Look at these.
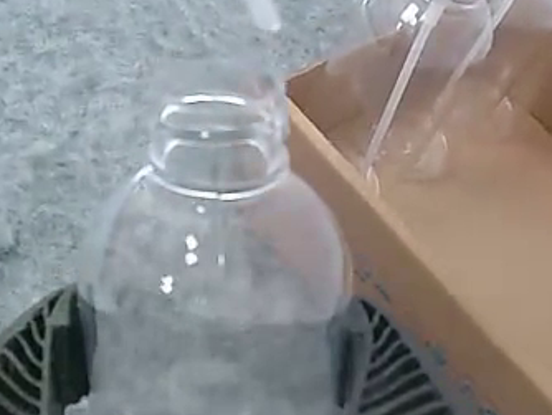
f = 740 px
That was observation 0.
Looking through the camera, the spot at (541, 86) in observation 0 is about 341 mm away.
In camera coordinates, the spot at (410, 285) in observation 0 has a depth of 227 mm.
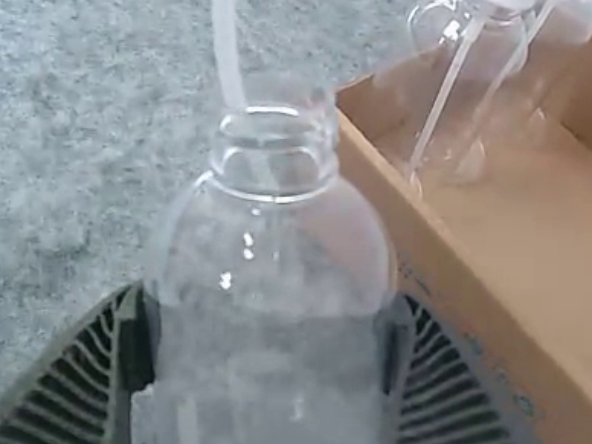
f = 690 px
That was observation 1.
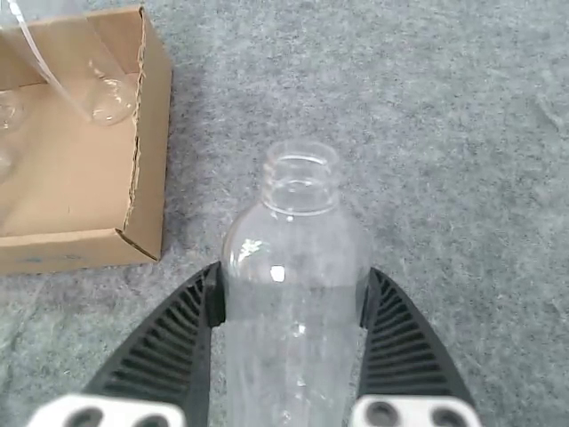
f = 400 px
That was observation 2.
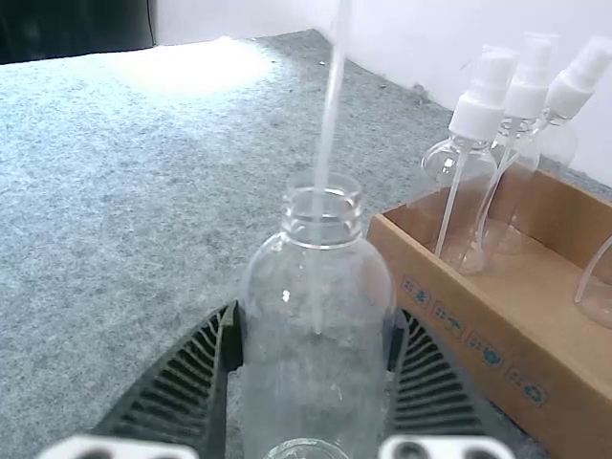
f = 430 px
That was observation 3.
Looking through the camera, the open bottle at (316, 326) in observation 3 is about 114 mm away.
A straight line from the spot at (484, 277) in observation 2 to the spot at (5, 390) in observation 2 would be 291 mm long.
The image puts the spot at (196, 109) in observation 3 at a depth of 476 mm.
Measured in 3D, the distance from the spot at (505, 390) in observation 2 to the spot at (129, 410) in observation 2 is 210 mm.
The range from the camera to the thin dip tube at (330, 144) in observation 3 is 431 mm.
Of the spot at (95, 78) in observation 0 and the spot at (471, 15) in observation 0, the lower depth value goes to the spot at (471, 15) in observation 0.
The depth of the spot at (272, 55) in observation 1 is 329 mm.
